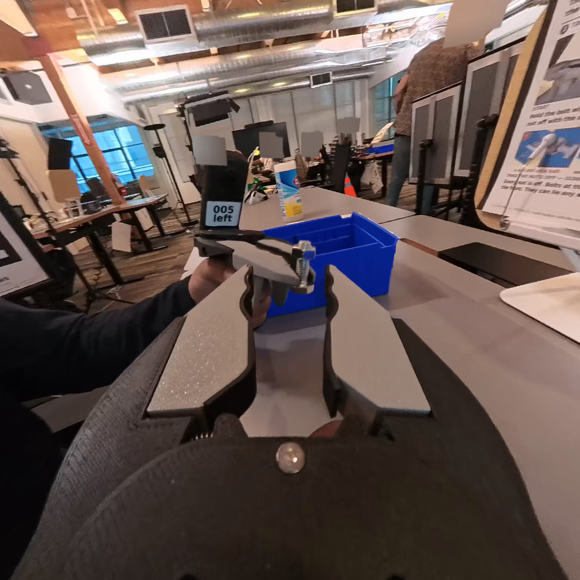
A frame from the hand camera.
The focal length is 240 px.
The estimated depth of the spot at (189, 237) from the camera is 431.8 centimetres.
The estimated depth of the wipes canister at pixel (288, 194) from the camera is 93.8 centimetres.
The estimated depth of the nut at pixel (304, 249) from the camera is 16.8 centimetres.
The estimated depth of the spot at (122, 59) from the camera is 346.7 centimetres.
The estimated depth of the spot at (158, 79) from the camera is 457.7 centimetres.
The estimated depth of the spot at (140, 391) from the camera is 6.6 centimetres.
